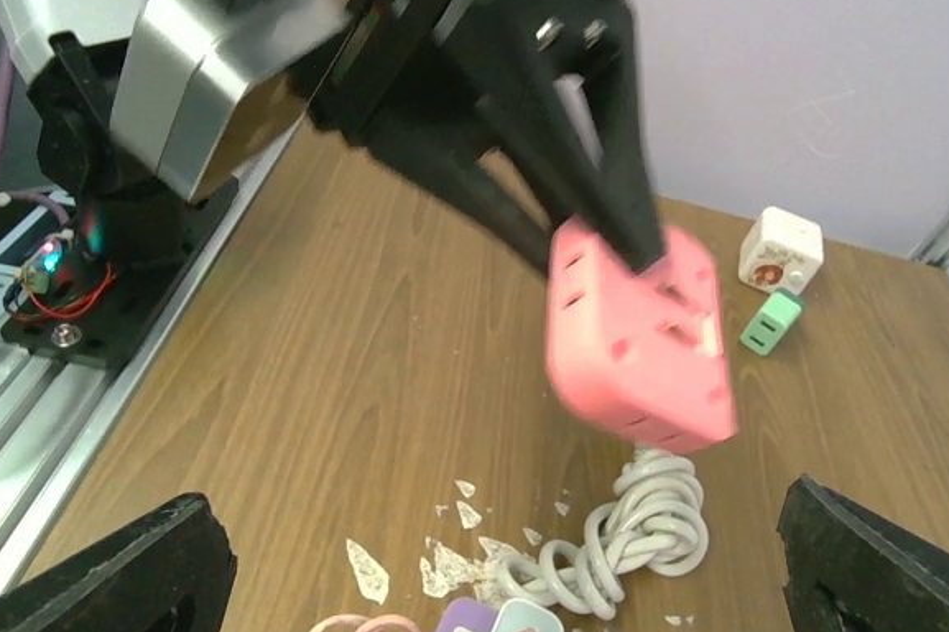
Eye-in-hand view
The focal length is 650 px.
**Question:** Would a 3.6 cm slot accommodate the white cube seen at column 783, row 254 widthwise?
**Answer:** No

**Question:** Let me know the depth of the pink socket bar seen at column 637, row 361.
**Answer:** It's 16 cm away.

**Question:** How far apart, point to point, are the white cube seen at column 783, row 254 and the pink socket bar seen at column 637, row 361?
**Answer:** Roughly 46 cm.

